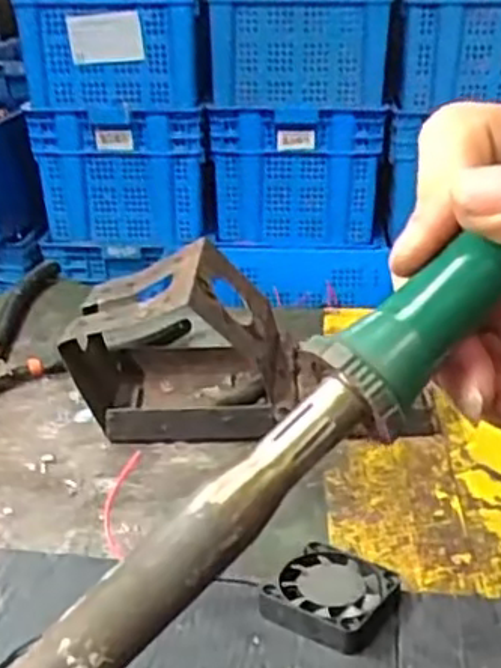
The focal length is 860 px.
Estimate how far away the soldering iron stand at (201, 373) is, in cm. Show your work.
Opposite edges: (67, 326), (321, 326)
Actual size ≈ 12.8 cm
Size in pixels = 321 - 67 = 254 px
Depth = focal length × actual size / size in pixels = 860 × 12.8 / 254 = 43.3 cm
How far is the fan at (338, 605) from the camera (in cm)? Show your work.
Opposite edges: (264, 585), (377, 634)
Actual size ≈ 4.5 cm
Size in pixels = √((377 - 264)² + (634 - 585)²) = 123 px
Depth = focal length × actual size / size in pixels = 860 × 4.5 / 123 = 31.5 cm
